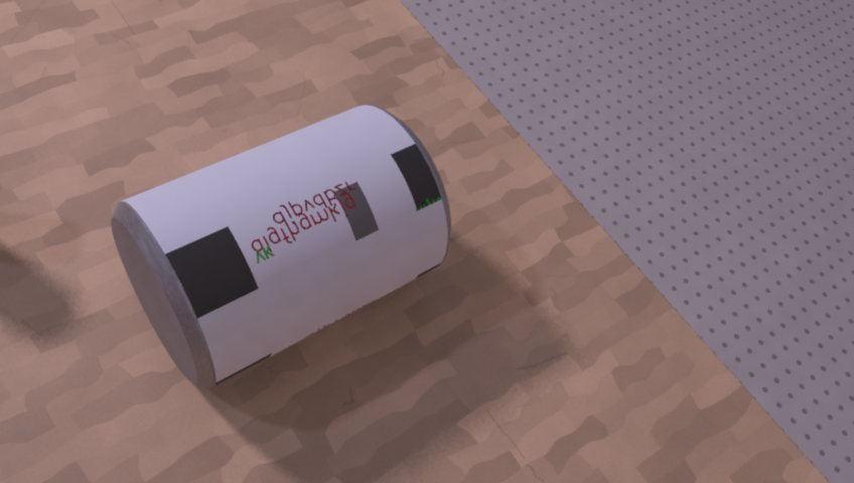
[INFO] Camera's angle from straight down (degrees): 35
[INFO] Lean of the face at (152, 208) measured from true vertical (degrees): 68
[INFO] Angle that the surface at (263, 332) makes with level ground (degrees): 71
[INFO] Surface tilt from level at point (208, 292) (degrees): 36
